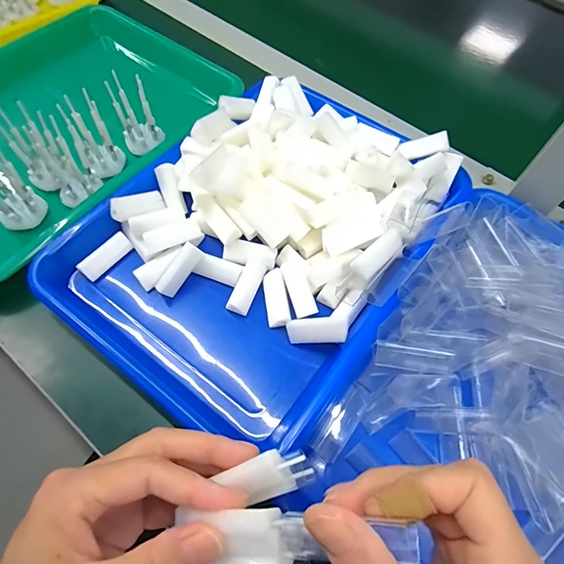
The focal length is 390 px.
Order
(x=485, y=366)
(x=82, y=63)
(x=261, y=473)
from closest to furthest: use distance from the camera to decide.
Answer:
(x=261, y=473), (x=485, y=366), (x=82, y=63)

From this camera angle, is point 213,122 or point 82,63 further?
point 82,63

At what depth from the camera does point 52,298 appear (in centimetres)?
31.8

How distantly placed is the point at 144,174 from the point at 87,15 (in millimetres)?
270

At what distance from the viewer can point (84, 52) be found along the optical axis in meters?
0.49

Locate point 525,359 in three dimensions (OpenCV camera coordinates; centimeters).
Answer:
(17.1, 5.5, 27.6)

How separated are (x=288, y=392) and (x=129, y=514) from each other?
0.13 m

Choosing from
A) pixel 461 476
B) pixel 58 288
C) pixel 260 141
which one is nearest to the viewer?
pixel 461 476

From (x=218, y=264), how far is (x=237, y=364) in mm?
89

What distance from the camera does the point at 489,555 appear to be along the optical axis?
149 mm

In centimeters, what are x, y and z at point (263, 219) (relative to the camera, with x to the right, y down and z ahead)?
(-1.5, -5.2, 32.5)

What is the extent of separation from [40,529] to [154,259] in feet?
0.67

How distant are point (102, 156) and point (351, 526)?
368 millimetres

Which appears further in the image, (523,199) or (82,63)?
(82,63)

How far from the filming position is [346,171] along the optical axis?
1.191 feet

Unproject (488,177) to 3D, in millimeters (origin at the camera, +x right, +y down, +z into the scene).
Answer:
(211, -107, 402)

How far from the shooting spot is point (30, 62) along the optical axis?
1.479ft

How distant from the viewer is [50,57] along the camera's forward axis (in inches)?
18.25

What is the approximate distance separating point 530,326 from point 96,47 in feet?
1.86

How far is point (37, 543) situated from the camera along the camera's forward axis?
0.17 m

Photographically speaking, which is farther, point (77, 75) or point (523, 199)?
point (77, 75)

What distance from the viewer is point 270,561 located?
17.7 centimetres

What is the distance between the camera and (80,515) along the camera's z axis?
0.579 ft
